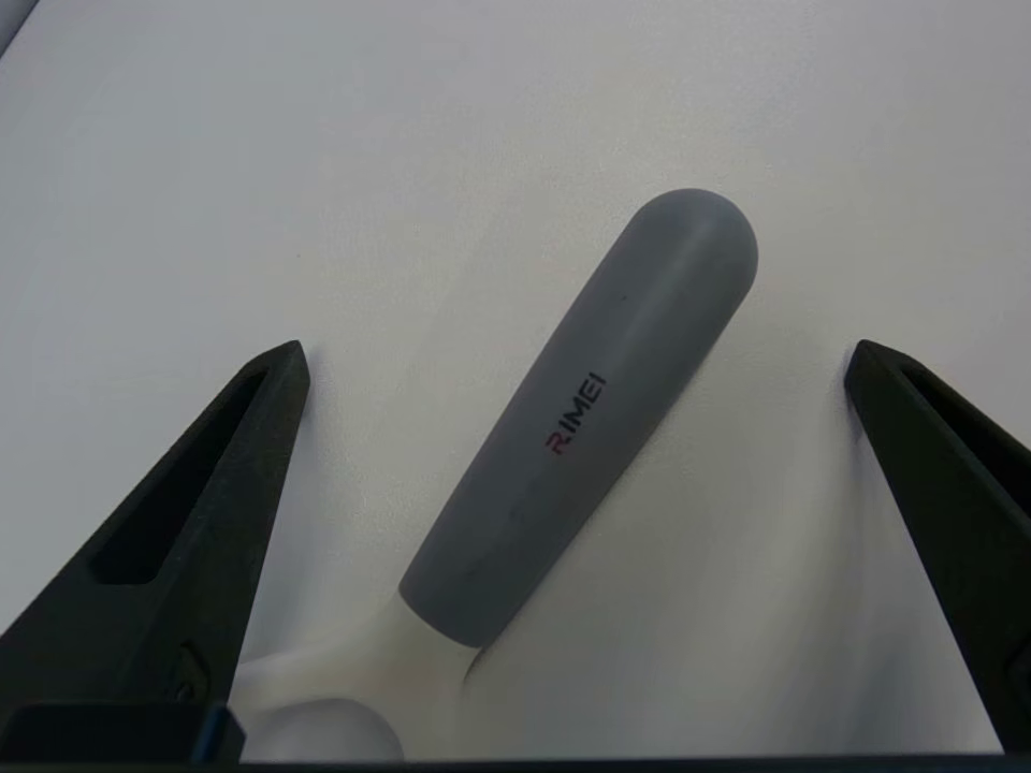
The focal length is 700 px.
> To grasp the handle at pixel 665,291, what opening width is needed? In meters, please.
The handle at pixel 665,291 is approximately 0.023 m in width.
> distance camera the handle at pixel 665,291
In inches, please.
The handle at pixel 665,291 appears at a camera distance of 4.5 in.
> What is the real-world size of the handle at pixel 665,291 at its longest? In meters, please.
Taking its longest dimension, the handle at pixel 665,291 measures about 0.088 m.
